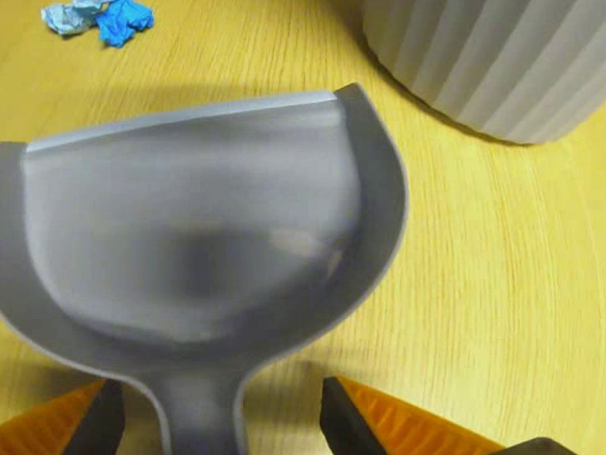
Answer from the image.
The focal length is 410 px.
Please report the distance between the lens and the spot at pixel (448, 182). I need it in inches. 8.3 inches
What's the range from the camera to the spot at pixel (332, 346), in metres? 0.165 metres
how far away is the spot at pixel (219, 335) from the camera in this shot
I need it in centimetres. 15.6 centimetres
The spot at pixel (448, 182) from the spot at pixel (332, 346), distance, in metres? 0.119 metres
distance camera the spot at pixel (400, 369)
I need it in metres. 0.163 metres
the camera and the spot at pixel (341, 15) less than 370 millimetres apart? Yes
